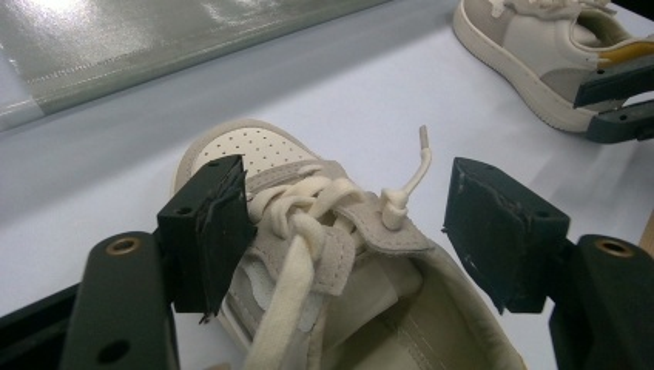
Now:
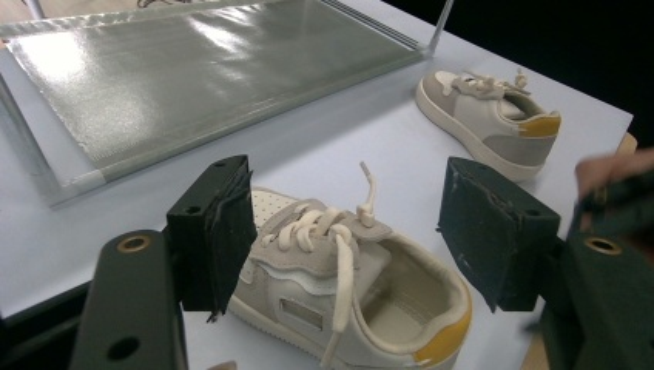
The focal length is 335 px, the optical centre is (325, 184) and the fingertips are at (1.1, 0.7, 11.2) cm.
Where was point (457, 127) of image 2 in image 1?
[506, 60]
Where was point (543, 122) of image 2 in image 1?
[638, 48]
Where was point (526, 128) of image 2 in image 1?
[609, 58]
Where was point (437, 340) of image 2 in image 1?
out of view
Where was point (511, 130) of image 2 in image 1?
[586, 61]
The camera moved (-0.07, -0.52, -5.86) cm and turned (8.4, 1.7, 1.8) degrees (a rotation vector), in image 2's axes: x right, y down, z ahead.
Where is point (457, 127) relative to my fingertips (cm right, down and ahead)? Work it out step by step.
Match in image 1: (506, 60)
Lens distortion: small
Without the rotation = (506, 60) rotated by (-8.4, -1.7, -1.8) degrees = (483, 110)
Disparity in x = 483 − 457 = 26 px
Pixels from centre = 483 − 325 = 158 px
Depth = (focal length × move right − pixels from centre × move ahead) / disparity = (335 × (-0.07) − 158 × (-5.86)) / 26 = (-23.45 − (-925.88)) / 26 = 902.43 / 26 = 34.7 cm
Right of the camera = (x − centre x) × depth / focal length = (457 − 325) × 34.7 / 335 = 13.7 cm
Down from the camera = (y − centre y) × depth / focal length = (127 − 184) × 34.7 / 335 = -5.9 cm
Offset = (right, down, depth) − fingertips = (13.7, -5.9, 34.7) − (1.1, 0.7, 11.2) = (12.6, -6.6, 23.5) cm
Between the fingers? no
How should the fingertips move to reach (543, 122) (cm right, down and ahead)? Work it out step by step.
Match in image 1: (638, 48)
Lens distortion: small
Without the rotation = (638, 48) rotated by (-8.4, -1.7, -1.8) degrees = (602, 96)
Disparity in x = 602 − 543 = 59 px
Pixels from centre = 602 − 325 = 277 px
Depth = (focal length × move right − pixels from centre × move ahead) / disparity = (335 × (-0.07) − 277 × (-5.86)) / 59 = (-23.45 − (-1623.22)) / 59 = 1599.77 / 59 = 27.1 cm
Right of the camera ≈ 17.9 cm
Down from the camera ≈ -5.1 cm
Offset = (right, down, depth) − fingertips = (17.9, -5.1, 27.1) − (1.1, 0.7, 11.2) = (16.8, -5.8, 15.9) cm
Between the fingers? no
